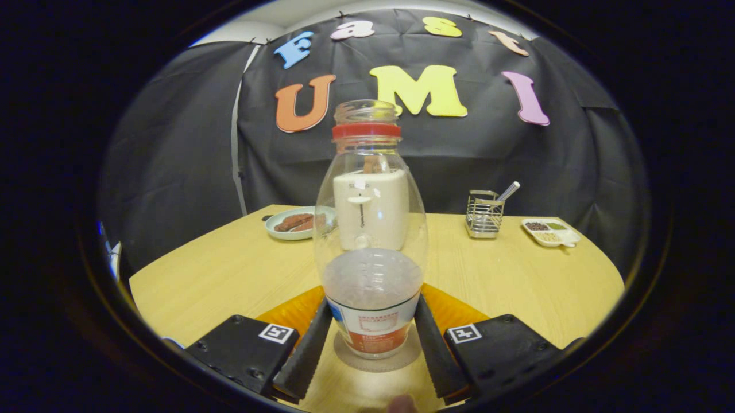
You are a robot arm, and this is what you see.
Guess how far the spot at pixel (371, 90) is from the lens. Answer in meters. 0.580 metres.
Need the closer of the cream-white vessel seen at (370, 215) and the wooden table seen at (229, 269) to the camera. The cream-white vessel.
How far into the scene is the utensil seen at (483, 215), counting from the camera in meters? 0.378 metres.
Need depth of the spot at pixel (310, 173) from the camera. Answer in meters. 0.742 metres.
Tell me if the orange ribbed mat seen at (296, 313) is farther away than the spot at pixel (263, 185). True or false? False.
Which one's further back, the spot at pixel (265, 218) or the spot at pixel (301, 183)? The spot at pixel (301, 183).
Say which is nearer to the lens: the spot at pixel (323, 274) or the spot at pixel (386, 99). The spot at pixel (323, 274).
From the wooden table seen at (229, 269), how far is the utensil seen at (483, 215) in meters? 0.559 metres.
